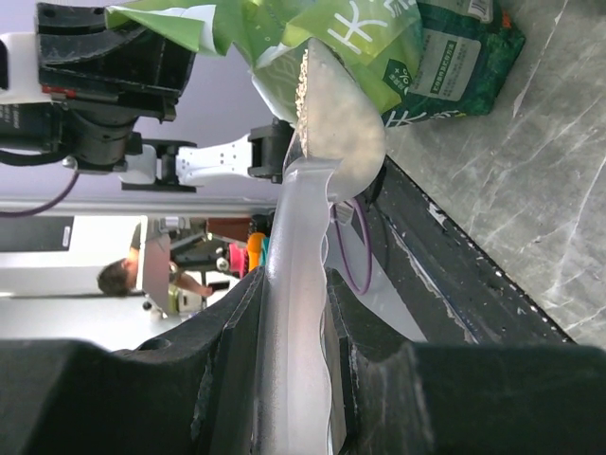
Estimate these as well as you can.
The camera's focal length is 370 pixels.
the spot at x=185, y=252 vs the green bag at x=379, y=48 depth delta:
127.2 cm.
larger camera distance the spot at x=49, y=175 or the spot at x=41, y=268:
The spot at x=41, y=268.
the spot at x=459, y=132 camera depth:
33.9 cm.
